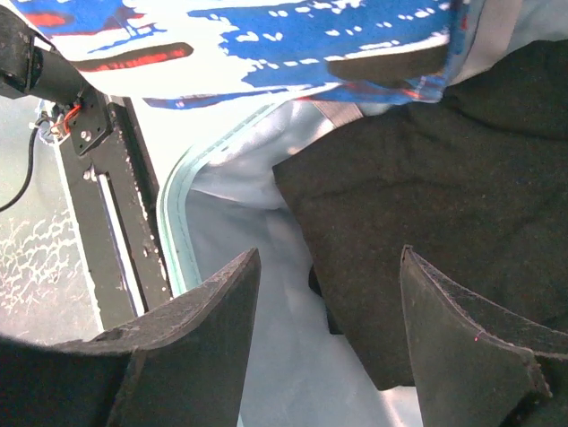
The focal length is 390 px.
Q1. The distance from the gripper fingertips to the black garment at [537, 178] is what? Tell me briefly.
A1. Around 17.1 centimeters to the black garment at [537, 178].

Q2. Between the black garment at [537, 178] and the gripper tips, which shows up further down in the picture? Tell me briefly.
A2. In the picture, the gripper tips appear further down.

